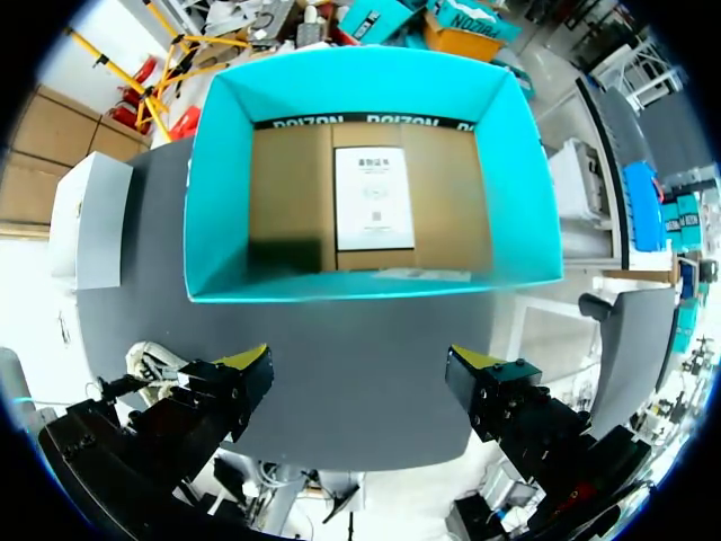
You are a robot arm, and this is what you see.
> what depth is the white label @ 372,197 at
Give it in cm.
Around 34.7 cm
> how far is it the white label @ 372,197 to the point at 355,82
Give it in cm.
Around 17.5 cm
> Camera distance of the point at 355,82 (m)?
Around 0.251 m
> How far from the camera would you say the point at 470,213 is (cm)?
Around 34.4 cm
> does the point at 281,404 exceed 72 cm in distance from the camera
Nope
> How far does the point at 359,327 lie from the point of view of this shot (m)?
Around 0.349 m
